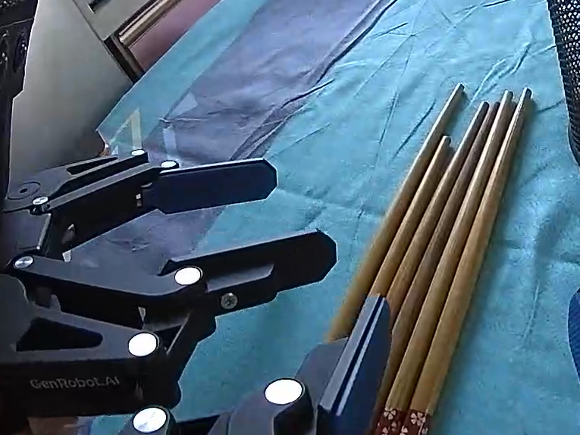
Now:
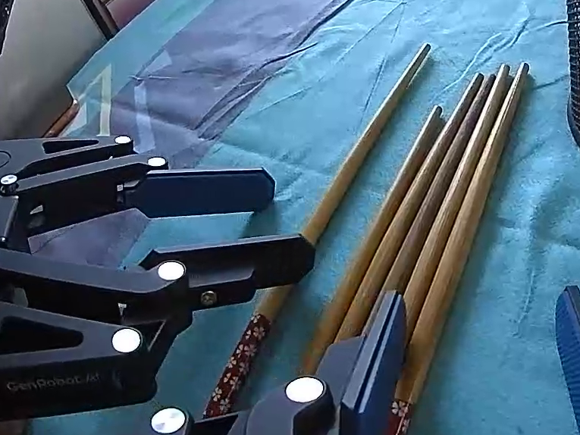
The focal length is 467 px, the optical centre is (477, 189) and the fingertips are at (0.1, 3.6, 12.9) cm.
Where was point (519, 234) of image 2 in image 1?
[524, 254]
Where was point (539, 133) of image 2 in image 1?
[542, 157]
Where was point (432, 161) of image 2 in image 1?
[443, 188]
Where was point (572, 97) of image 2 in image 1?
[569, 120]
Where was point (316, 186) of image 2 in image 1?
[339, 219]
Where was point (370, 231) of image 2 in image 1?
[389, 257]
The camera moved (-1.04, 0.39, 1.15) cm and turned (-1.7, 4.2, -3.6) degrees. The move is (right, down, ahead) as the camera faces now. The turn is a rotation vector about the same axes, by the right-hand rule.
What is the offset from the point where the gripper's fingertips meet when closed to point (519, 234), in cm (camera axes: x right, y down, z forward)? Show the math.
Match in image 1: (524, 254)
Lens distortion: small
Corrected for the turn = (524, 254) rotated by (1.7, -4.2, 3.6) degrees = (486, 241)
Parallax in x = 486 - 519 = -33 px
Pixels from centre = 486 - 477 = 9 px
Depth = (focal length * move right - pixels from centre * move ahead) / parallax = (467 * (-1.04) - 9 * 1.15) / (-33) = (-485.68 - 10.35) / (-33) = -496.03 / (-33) = 15.0 cm
Right of the camera = (x - centre x) * depth / focal length = (519 - 477) * 15.0 / 467 = 1.3 cm
Down from the camera = (y - centre y) * depth / focal length = (234 - 189) * 15.0 / 467 = 1.4 cm
From the fingertips = (right, down, depth) - fingertips = (1.3, 1.4, 15.0) - (0.1, 3.6, 12.9) = (1.2, -2.2, 2.1) cm
Would closing now pinch that exact spot? no
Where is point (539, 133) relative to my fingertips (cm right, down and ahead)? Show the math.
Match in image 1: (542, 157)
Lens distortion: small
Corrected for the turn = (542, 157) rotated by (1.7, -4.2, 3.6) degrees = (510, 146)
Parallax in x = 510 - 539 = -29 px
Pixels from centre = 510 - 477 = 33 px
Depth = (focal length * move right - pixels from centre * move ahead) / parallax = (467 * (-1.04) - 33 * 1.15) / (-29) = (-485.68 - 37.95) / (-29) = -523.63 / (-29) = 18.1 cm
Right of the camera = (x - centre x) * depth / focal length = (539 - 477) * 18.1 / 467 = 2.4 cm
Down from the camera = (y - centre y) * depth / focal length = (133 - 189) * 18.1 / 467 = -2.2 cm
From the fingertips = (right, down, depth) - fingertips = (2.4, -2.2, 18.1) - (0.1, 3.6, 12.9) = (2.3, -5.8, 5.2) cm
Would closing now pinch that exact spot? no
